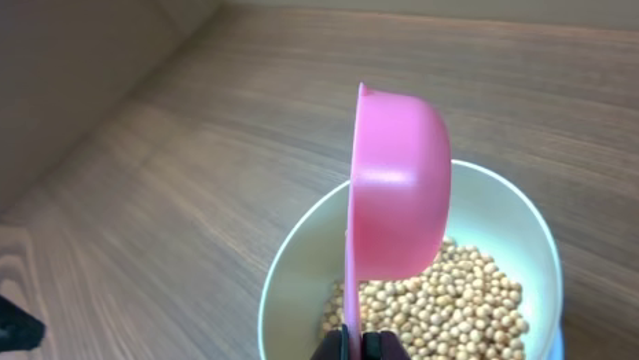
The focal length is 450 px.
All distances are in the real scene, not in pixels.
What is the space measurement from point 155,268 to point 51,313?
157 millimetres

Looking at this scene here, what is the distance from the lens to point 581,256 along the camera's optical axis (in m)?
0.290

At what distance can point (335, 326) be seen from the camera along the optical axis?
0.287m

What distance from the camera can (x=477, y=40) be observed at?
48.7cm

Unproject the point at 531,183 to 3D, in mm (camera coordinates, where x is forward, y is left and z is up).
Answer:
(344, -171, -3)

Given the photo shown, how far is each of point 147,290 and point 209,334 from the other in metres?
0.119

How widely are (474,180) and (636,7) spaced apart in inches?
10.79

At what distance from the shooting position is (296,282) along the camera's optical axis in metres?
0.290

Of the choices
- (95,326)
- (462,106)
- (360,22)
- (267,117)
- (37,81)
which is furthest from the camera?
(37,81)

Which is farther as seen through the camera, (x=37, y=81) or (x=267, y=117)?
(x=37, y=81)

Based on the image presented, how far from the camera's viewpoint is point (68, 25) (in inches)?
31.37

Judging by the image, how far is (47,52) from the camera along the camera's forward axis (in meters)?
0.791

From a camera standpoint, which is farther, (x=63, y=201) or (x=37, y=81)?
(x=37, y=81)

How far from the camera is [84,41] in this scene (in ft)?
2.683

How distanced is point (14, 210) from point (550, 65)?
85.1cm

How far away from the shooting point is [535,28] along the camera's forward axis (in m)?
0.453

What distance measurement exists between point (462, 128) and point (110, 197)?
50.7cm

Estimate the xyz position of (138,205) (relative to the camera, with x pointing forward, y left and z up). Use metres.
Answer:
(0.618, 0.239, -0.034)

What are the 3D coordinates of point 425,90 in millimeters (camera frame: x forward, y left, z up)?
(477, -116, 98)

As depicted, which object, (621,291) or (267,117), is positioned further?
(267,117)

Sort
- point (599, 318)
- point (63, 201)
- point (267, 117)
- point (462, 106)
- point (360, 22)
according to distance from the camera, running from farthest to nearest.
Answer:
point (63, 201) > point (360, 22) > point (267, 117) > point (462, 106) > point (599, 318)

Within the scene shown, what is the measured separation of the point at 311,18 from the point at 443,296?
22.40 inches

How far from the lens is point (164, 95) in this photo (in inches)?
31.66
